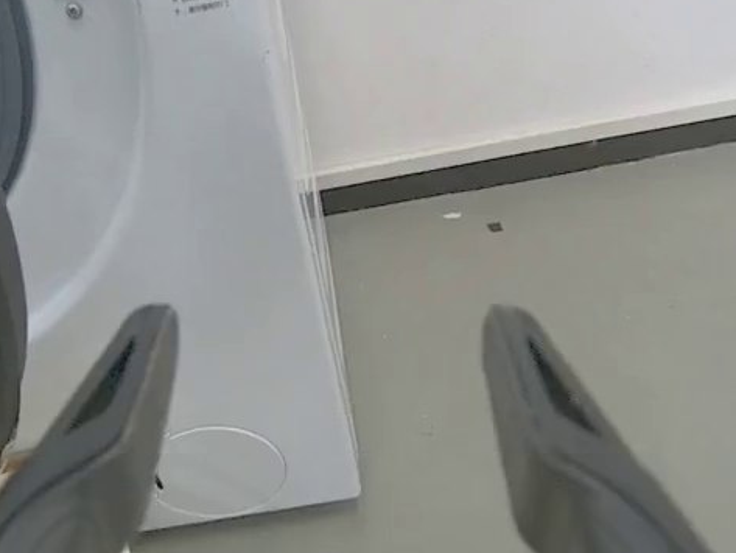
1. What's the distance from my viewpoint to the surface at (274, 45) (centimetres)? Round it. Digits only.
44
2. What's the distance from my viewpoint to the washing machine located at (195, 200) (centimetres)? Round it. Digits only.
48
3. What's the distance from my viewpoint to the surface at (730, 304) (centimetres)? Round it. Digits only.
85
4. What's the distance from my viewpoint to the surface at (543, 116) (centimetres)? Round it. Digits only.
105
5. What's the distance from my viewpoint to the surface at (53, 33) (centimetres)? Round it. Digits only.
43
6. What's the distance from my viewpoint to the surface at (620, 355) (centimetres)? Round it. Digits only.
81
